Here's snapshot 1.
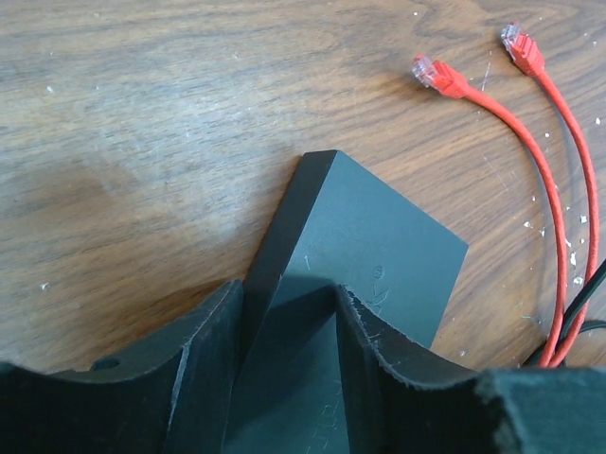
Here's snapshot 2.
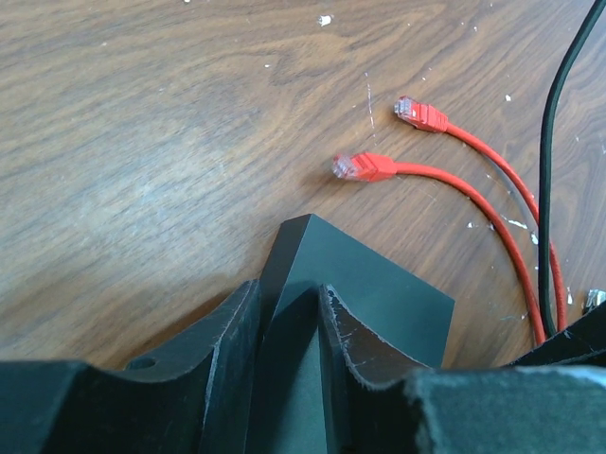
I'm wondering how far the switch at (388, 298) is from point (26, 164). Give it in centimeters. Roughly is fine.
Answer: 15
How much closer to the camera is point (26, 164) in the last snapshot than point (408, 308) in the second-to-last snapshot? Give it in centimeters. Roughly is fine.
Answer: 5
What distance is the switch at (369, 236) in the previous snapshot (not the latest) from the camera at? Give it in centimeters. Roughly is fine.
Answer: 16
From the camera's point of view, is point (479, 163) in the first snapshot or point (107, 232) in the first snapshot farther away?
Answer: point (479, 163) in the first snapshot
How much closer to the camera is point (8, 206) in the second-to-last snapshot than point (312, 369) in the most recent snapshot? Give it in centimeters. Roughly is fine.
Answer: 3
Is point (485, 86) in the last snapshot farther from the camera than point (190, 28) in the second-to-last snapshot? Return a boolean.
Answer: True
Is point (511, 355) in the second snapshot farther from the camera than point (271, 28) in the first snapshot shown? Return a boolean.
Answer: True
